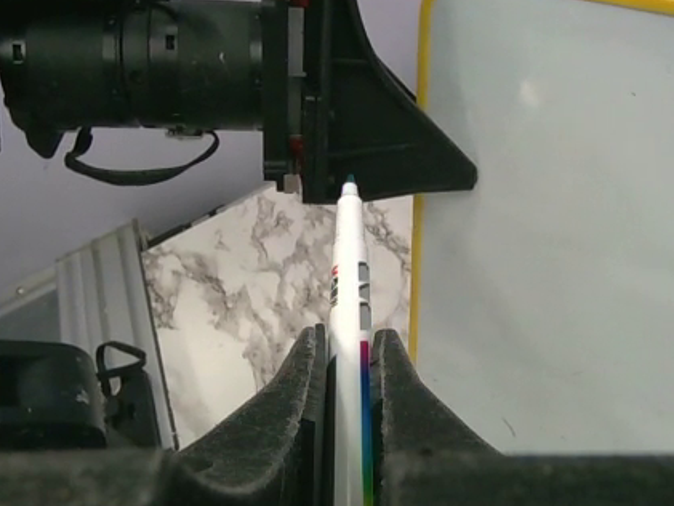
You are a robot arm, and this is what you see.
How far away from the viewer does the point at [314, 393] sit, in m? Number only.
0.106
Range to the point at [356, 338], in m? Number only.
0.140
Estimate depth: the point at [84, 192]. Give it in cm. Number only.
64.5
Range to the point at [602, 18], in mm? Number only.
233
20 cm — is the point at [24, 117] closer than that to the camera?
No.
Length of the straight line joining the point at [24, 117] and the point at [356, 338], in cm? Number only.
19.5
